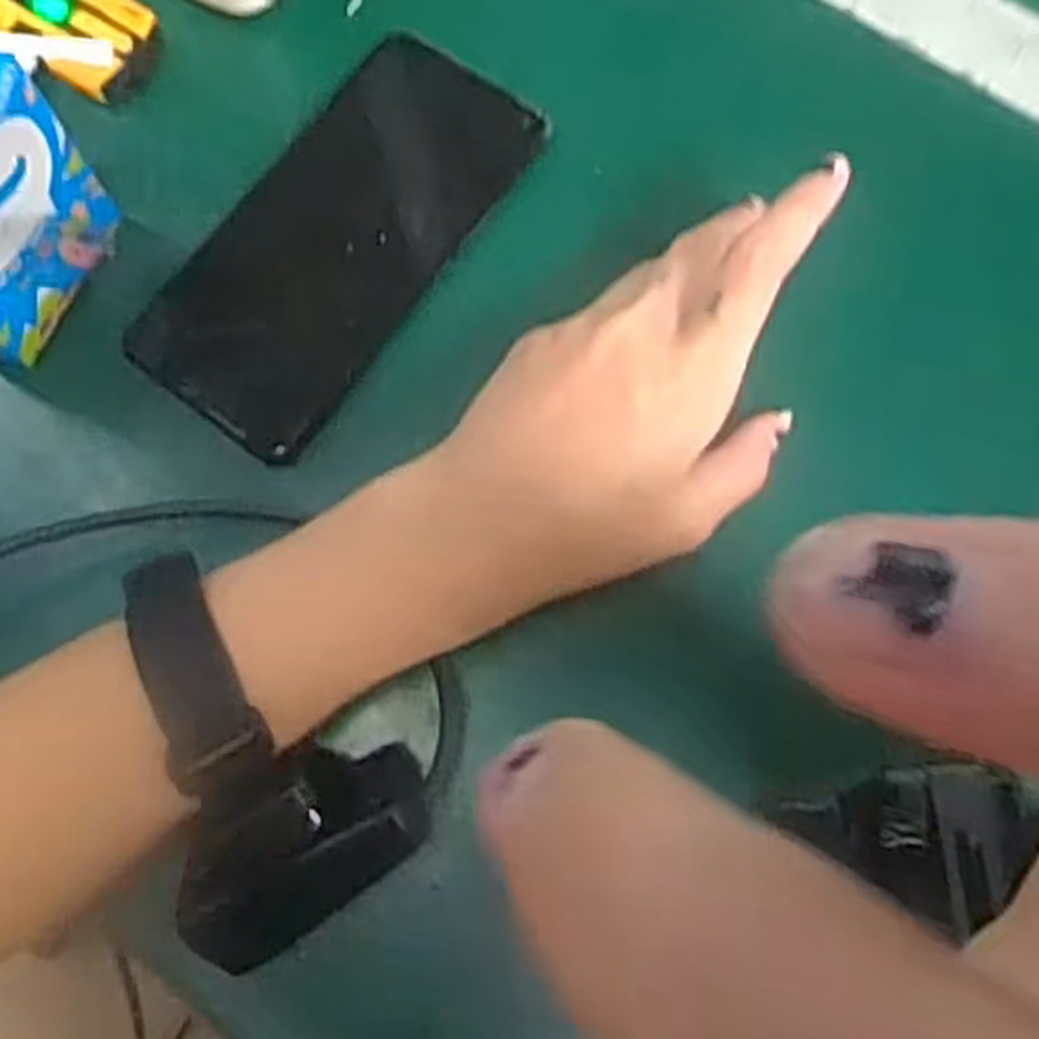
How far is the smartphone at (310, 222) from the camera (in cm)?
39.6
